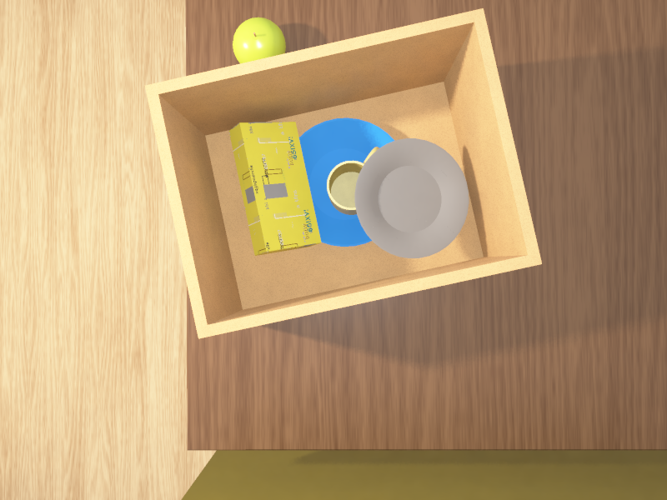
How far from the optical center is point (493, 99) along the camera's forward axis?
25.93 inches

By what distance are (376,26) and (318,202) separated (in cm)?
28.5

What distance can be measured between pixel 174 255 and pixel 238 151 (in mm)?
1063

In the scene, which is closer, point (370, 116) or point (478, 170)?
point (478, 170)

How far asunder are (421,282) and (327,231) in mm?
242

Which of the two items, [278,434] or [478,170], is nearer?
[478,170]

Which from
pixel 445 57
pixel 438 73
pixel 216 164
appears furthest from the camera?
pixel 216 164

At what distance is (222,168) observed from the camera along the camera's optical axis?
885 millimetres

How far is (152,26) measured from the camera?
1.803 metres

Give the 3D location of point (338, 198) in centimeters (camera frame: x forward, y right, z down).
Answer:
(87.1, 0.7, -7.7)

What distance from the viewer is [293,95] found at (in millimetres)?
785

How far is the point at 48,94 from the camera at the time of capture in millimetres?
1808

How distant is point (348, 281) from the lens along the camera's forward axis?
2.872ft

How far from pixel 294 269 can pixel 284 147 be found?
186 millimetres

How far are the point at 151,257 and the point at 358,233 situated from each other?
1104mm

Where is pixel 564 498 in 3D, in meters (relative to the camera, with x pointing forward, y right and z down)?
(0.872, 0.348, 0.376)

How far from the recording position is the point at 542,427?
86.5 cm

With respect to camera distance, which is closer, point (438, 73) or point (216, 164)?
point (438, 73)

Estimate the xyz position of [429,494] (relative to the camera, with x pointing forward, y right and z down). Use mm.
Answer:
(893, 149, 378)

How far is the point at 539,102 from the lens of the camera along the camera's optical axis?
876mm

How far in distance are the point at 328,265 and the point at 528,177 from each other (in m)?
0.329

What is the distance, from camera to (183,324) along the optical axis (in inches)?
70.02

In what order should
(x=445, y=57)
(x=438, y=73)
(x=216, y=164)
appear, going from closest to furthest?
(x=445, y=57) < (x=438, y=73) < (x=216, y=164)
